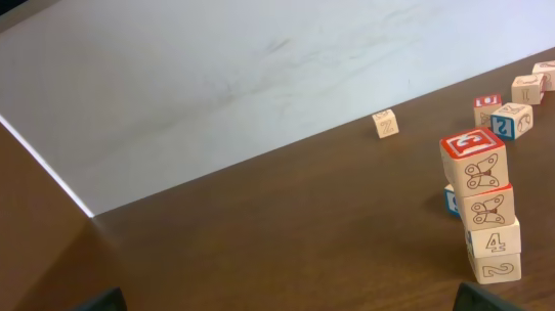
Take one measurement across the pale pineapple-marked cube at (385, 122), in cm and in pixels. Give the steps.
True size ≈ 3.9 cm
Endpoints: (381, 111), (390, 135)
Size in pixels = √((390 − 381)² + (135 − 111)²) = 26 px
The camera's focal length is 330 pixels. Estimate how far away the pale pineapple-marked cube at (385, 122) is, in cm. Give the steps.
Depth = focal length × true size / size in pixels = 330 × 3.9 / 26 = 49.5 cm
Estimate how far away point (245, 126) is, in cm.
61.9
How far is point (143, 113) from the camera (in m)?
0.609
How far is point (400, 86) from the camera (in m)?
0.578
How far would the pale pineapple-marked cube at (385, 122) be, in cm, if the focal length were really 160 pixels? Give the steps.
Depth = focal length × true size / size in pixels = 160 × 3.9 / 26 = 24.0 cm
